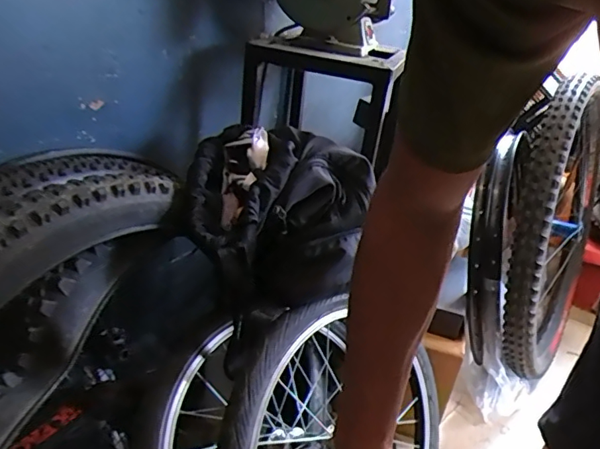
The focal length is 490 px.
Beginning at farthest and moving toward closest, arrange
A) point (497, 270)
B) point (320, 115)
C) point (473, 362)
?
point (320, 115) > point (473, 362) > point (497, 270)

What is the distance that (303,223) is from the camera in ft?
2.209

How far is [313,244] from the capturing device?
0.673 m

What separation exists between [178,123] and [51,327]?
45.2 cm

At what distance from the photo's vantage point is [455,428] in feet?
3.457

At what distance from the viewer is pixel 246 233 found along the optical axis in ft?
2.026

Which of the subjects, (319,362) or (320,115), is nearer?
(319,362)

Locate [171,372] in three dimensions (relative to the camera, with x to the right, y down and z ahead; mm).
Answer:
(-179, 208, 687)

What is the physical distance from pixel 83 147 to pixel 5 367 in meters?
0.313

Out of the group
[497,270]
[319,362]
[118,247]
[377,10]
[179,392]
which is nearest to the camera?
[118,247]

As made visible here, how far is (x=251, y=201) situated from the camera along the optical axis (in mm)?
619

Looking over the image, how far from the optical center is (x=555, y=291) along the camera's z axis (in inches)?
52.42

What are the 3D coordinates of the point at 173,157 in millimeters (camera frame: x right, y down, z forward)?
(-229, -122, 911)

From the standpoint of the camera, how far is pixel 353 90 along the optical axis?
1397mm

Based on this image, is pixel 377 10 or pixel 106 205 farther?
pixel 377 10

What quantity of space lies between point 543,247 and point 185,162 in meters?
0.688

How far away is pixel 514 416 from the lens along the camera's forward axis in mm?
1110

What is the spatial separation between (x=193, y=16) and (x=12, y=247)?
0.513 meters

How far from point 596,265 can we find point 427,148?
57.54 inches

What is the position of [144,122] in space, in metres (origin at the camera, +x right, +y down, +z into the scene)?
(-0.265, -0.174, 0.858)

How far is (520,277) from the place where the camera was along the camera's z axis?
89.9cm

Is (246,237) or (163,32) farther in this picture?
(163,32)

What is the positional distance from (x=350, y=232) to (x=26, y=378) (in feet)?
1.375
